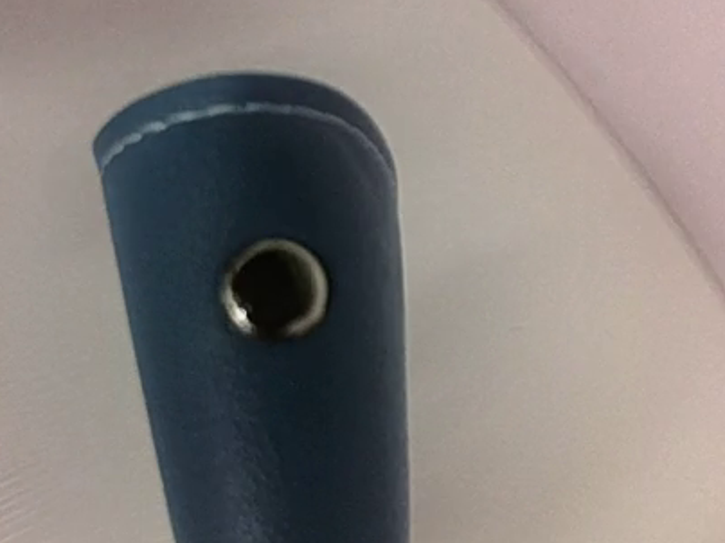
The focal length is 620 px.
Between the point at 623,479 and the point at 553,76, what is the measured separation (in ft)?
1.04

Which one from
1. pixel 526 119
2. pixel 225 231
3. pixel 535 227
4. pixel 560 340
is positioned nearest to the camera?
pixel 225 231

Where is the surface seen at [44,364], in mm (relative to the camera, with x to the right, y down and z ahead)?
(-161, 47, 283)

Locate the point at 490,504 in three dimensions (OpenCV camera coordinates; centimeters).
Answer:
(7.0, 12.5, 31.4)

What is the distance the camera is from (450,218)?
1.272ft

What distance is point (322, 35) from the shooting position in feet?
1.42

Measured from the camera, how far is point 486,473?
32.1cm

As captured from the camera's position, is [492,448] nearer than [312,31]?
Yes

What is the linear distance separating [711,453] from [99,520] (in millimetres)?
379

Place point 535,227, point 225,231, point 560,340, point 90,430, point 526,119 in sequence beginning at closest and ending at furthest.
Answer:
point 225,231 < point 90,430 < point 560,340 < point 535,227 < point 526,119

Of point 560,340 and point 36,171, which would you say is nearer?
point 36,171

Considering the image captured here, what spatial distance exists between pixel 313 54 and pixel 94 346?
0.25 m

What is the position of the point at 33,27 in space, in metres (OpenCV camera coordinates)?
(-0.231, -0.176, 0.374)

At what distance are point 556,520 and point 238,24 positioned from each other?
0.39 m

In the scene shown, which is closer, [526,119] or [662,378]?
[662,378]

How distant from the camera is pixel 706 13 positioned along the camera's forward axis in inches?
15.44

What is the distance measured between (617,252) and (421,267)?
155 mm

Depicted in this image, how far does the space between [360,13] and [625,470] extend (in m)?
0.38

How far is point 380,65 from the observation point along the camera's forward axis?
0.43 m

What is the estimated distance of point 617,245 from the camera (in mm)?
419

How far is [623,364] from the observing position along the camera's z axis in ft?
1.23

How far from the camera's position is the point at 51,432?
27.0 centimetres

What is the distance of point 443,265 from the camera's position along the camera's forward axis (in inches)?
14.61
